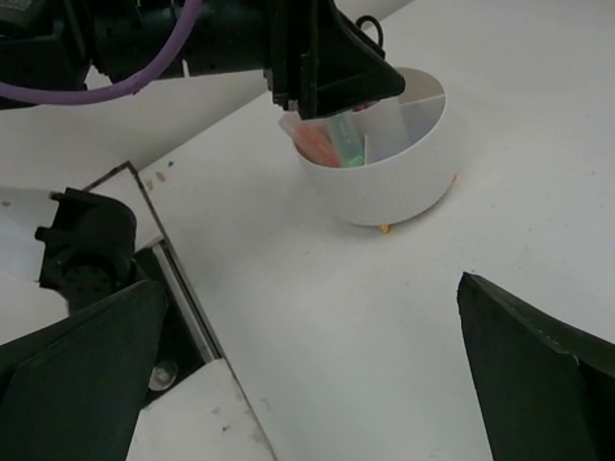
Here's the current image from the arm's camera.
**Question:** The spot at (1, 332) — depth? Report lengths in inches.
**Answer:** 23.9 inches

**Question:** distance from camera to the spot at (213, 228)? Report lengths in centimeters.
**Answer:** 59.4 centimeters

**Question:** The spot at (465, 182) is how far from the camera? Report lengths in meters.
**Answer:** 0.499 meters

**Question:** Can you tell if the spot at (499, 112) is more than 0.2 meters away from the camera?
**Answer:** Yes

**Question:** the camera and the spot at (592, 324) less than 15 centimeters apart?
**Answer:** No

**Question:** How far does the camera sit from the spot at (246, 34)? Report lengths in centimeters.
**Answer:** 31.4 centimeters

